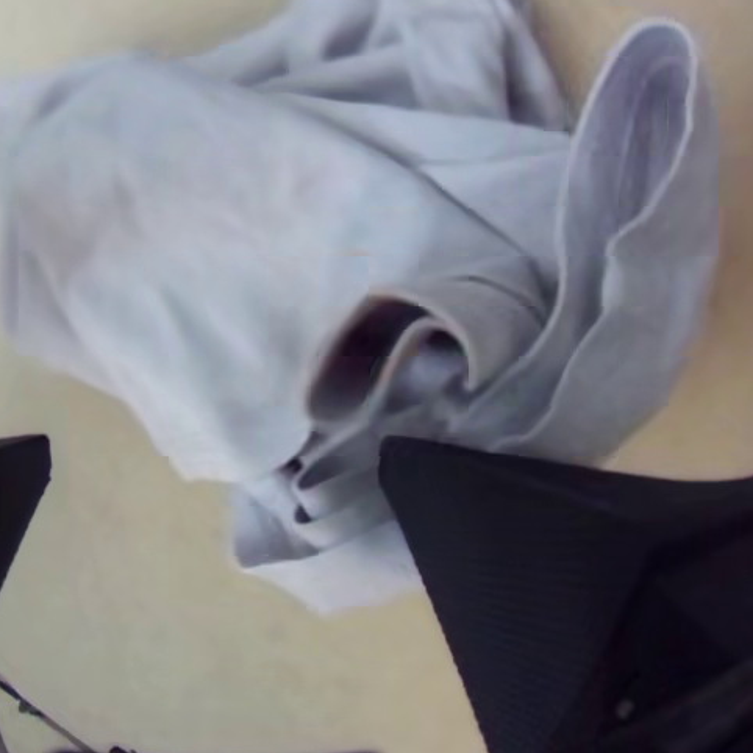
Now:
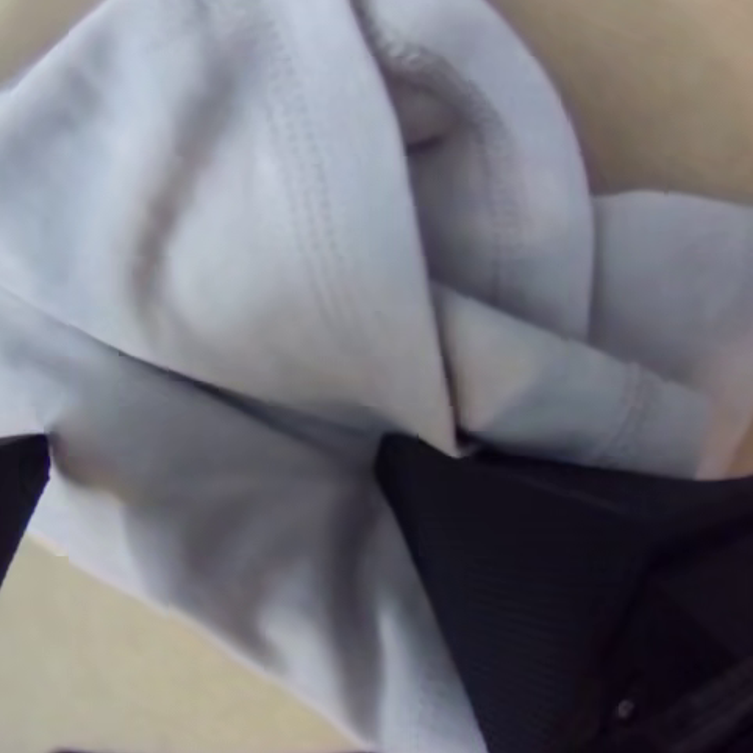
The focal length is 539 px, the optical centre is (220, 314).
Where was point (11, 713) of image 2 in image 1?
[123, 629]
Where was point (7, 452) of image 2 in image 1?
on the gripper
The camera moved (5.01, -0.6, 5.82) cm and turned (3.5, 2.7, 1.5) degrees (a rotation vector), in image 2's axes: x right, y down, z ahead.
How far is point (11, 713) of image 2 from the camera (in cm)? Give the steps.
In image 1: (123, 629)
Lens distortion: too large to triangulate
Depth: about 23.5 cm
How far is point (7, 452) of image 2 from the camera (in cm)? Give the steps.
In image 1: it moves with the camera, so can't triangulate
Depth: about 8.5 cm
